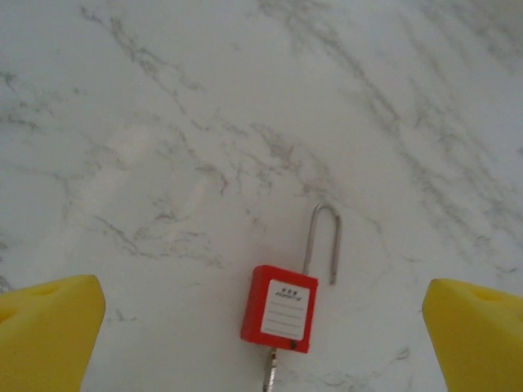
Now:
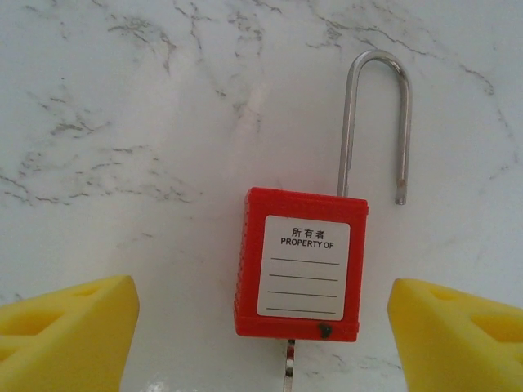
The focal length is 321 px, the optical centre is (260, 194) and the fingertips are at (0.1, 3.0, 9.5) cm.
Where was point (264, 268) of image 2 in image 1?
[266, 307]
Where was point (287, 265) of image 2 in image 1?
[277, 306]
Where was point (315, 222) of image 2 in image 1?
[293, 286]
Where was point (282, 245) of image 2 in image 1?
[276, 296]
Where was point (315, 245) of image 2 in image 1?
[292, 298]
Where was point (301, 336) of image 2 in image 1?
[281, 346]
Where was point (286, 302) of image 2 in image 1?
[275, 326]
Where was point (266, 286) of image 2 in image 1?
[266, 316]
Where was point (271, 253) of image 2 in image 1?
[270, 299]
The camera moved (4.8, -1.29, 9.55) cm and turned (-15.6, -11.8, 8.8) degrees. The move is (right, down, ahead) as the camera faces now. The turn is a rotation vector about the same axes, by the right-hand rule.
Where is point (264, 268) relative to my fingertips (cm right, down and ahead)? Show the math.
Same point in image 1: (266, 307)
Lens distortion: small
With the camera's turn undone = (266, 307) rotated by (15.6, 11.8, -8.8) degrees = (342, 210)
Shift in x = 342 - 264 = 78 px
Pixels from centre = 342 - 260 = 82 px
Depth = (focal length * move right - pixels from centre * move ahead) / shift = (321 * 4.8 - 82 * 9.55) / 78 = (1540.8 - 783.1) / 78 = 757.7 / 78 = 9.7 cm
Right of the camera = (x - centre x) * depth / focal length = (264 - 260) * 9.7 / 321 = 0.1 cm
Down from the camera = (y - centre y) * depth / focal length = (268 - 194) * 9.7 / 321 = 2.2 cm
From the fingertips = (right, down, depth) - fingertips = (0.1, 2.2, 9.7) - (0.1, 3.0, 9.5) = (0.0, -0.8, 0.2) cm
If I closed now, would that point be between the fingertips? maybe
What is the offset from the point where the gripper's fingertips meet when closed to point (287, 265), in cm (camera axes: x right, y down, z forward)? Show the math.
Same point in image 1: (277, 306)
Lens distortion: small
With the camera's turn undone = (277, 306) rotated by (15.6, 11.8, -8.8) degrees = (353, 208)
Shift in x = 353 - 287 = 66 px
Pixels from centre = 353 - 260 = 93 px
Depth = (focal length * move right - pixels from centre * move ahead) / shift = (321 * 4.8 - 93 * 9.55) / 66 = (1540.8 - 888.15) / 66 = 652.65 / 66 = 9.9 cm
Right of the camera = (x - centre x) * depth / focal length = (287 - 260) * 9.9 / 321 = 0.8 cm
Down from the camera = (y - centre y) * depth / focal length = (265 - 194) * 9.9 / 321 = 2.2 cm
From the fingertips = (right, down, depth) - fingertips = (0.8, 2.2, 9.9) - (0.1, 3.0, 9.5) = (0.7, -0.8, 0.4) cm
If I closed now, would that point be between the fingertips? maybe
